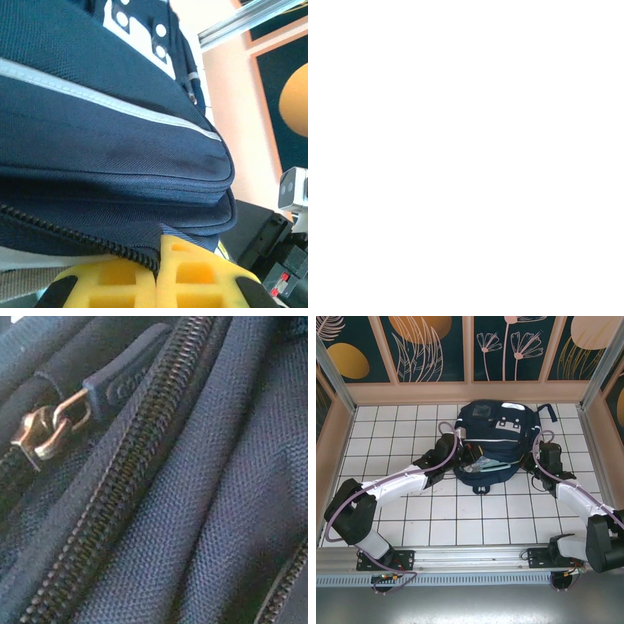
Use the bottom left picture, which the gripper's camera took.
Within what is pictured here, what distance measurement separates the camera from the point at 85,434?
0.127 meters

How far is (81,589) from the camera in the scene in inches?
3.54

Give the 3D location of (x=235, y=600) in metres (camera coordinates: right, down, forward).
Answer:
(0.016, 0.026, 0.094)

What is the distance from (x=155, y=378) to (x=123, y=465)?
2.1cm

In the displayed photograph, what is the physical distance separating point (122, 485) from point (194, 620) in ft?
0.097

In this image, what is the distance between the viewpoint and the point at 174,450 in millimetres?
102

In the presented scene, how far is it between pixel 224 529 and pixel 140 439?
0.080 feet

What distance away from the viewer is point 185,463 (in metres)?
0.099

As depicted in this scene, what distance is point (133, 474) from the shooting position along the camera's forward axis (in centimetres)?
9.6

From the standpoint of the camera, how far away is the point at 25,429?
0.122 m

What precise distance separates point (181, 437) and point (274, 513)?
0.082ft

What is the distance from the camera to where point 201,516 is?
9.8 centimetres

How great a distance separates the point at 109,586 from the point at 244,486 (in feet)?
0.110

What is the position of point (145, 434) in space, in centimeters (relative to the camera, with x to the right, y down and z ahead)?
(-0.1, -0.7, 9.9)

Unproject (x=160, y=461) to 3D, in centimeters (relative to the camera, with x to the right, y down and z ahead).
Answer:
(0.2, -0.2, 10.1)

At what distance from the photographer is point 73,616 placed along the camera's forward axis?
90mm

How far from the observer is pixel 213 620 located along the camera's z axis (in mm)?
92
